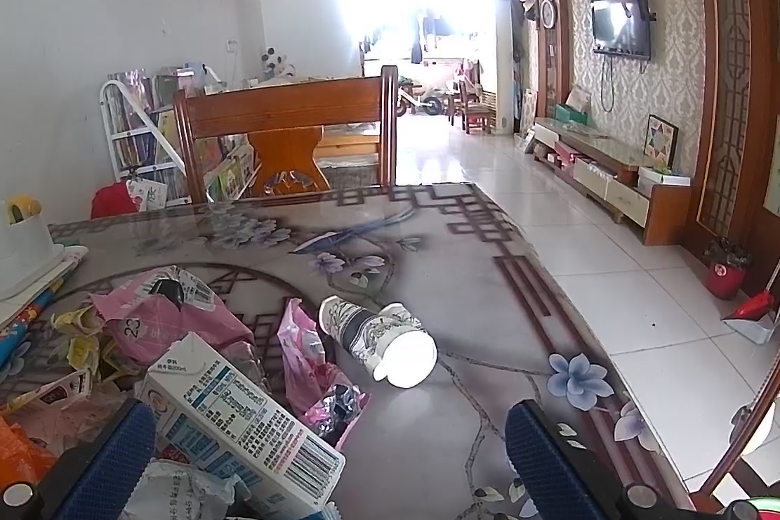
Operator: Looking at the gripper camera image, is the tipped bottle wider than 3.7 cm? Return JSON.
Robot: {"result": true}
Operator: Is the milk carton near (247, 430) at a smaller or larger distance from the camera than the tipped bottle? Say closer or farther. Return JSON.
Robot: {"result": "closer"}
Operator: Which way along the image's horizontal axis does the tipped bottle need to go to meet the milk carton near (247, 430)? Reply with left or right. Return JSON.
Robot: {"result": "left"}
